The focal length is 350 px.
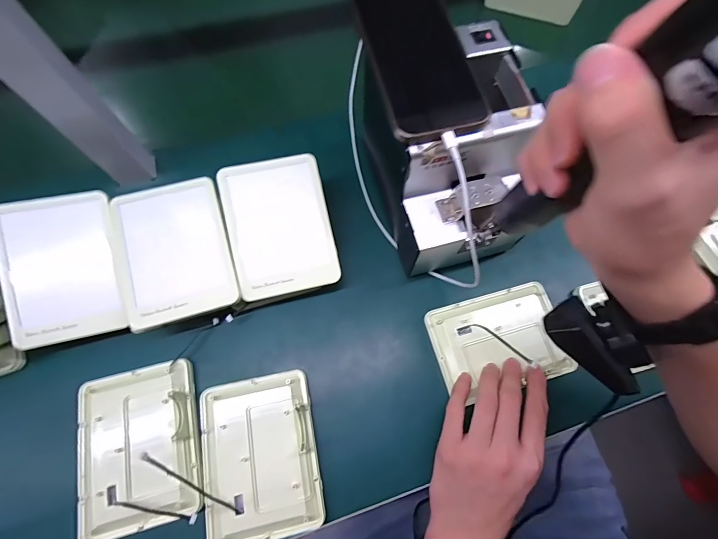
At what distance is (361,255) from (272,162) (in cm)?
13.5

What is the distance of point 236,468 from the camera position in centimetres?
31.5

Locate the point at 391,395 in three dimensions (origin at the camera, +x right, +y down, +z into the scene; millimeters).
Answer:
(33, 126, 347)

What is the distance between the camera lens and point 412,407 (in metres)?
0.34

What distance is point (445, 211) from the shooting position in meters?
0.33

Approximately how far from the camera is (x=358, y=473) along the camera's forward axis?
32.0 cm

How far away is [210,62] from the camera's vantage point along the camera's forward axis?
54.7 centimetres

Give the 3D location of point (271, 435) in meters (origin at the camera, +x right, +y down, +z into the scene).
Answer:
(-0.079, 0.151, 0.322)

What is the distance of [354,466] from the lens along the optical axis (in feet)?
1.06

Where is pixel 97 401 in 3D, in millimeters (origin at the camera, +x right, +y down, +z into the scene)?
(-240, 122, 337)

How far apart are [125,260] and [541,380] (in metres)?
0.41

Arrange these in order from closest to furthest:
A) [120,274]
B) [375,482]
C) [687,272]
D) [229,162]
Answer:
[687,272], [375,482], [120,274], [229,162]

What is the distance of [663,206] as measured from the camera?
0.14 m

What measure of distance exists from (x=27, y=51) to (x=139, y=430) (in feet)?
1.09

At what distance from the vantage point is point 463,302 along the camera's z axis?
37.1 cm

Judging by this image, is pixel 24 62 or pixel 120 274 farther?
pixel 120 274

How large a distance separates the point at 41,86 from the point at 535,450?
510 millimetres

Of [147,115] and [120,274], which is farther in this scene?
[147,115]

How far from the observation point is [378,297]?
38.3 centimetres

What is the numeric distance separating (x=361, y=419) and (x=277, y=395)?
8.3 centimetres

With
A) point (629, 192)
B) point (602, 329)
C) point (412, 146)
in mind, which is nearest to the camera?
point (629, 192)

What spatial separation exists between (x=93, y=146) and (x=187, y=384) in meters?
0.26

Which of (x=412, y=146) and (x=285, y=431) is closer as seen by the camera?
(x=412, y=146)
